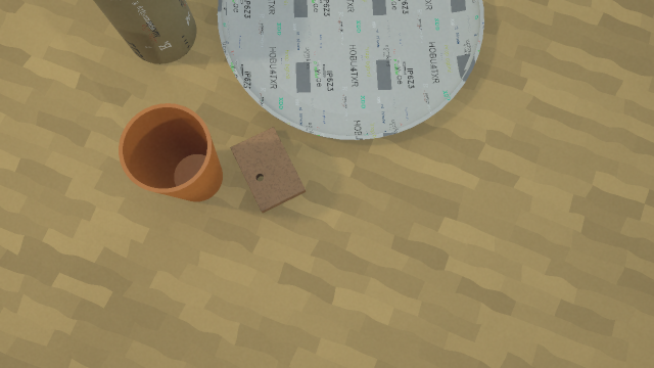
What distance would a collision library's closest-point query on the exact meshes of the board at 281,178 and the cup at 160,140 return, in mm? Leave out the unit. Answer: 14
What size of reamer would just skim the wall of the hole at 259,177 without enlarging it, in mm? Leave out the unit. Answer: 7
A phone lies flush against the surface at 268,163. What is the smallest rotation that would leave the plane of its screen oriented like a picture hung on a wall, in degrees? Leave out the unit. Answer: 90
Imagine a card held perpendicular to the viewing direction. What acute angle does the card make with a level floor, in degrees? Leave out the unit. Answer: 11
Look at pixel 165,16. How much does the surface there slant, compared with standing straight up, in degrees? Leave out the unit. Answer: 0
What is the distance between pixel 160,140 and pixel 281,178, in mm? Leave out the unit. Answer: 108
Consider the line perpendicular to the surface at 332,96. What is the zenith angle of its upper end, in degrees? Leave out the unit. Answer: 0
